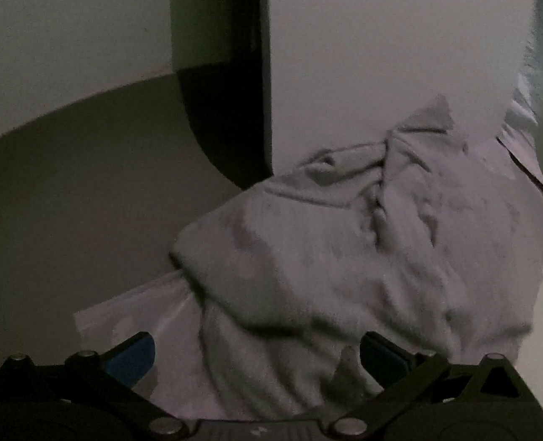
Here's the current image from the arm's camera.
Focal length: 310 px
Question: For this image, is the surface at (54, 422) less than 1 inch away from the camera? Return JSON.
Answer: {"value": false}

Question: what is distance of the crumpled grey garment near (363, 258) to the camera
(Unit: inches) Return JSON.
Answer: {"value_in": 7.5}

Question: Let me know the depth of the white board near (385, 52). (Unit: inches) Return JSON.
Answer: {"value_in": 7.4}

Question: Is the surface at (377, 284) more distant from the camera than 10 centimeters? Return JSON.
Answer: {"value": true}

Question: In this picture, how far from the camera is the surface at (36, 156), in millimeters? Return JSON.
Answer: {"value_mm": 183}

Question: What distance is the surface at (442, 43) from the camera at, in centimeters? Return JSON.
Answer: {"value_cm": 20.1}

